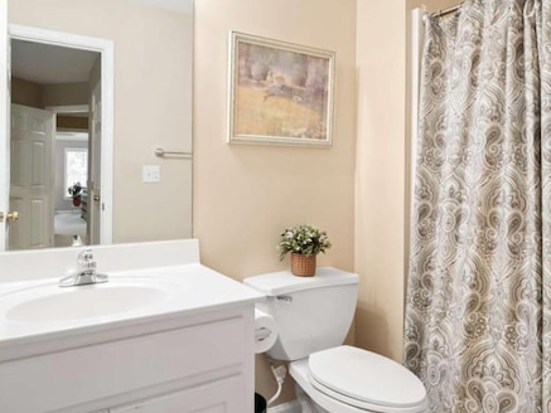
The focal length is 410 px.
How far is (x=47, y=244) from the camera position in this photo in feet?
4.84

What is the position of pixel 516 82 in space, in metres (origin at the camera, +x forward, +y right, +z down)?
(1.47, 0.88, -0.46)

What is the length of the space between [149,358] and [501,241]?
1.28m

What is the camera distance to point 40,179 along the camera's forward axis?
1.47 m

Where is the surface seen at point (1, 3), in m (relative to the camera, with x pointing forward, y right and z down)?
(1.36, -0.92, -0.69)

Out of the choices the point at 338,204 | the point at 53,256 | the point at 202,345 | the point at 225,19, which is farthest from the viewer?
the point at 338,204

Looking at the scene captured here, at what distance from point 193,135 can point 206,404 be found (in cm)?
102

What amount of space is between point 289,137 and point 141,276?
2.99 ft

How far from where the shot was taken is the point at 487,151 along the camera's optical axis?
154 cm

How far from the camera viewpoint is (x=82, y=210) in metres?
1.56

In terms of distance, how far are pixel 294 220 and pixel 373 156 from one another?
0.52 metres

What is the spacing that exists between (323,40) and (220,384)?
5.32 ft

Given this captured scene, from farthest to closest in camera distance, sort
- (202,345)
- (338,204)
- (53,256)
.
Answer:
1. (338,204)
2. (53,256)
3. (202,345)

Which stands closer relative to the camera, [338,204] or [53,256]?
[53,256]

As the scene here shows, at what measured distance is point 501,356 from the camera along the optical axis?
151cm

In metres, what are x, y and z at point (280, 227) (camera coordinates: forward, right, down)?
(1.95, 0.02, 0.10)

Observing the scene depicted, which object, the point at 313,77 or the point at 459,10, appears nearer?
the point at 459,10

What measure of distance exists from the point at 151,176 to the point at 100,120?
0.94ft

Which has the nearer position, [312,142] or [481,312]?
[481,312]

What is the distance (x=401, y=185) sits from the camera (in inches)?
74.0

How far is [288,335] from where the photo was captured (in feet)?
5.64

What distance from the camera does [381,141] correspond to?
1.99 metres

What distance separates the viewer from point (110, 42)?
1.54 metres
